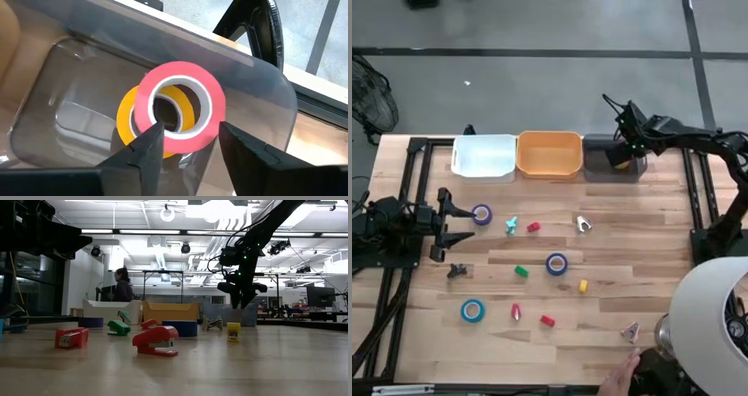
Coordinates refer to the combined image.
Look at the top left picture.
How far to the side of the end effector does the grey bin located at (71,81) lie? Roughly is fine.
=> Left 0.11 m.
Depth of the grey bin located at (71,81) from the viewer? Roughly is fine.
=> ~0.16 m.
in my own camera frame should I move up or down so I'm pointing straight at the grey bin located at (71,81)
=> Up.
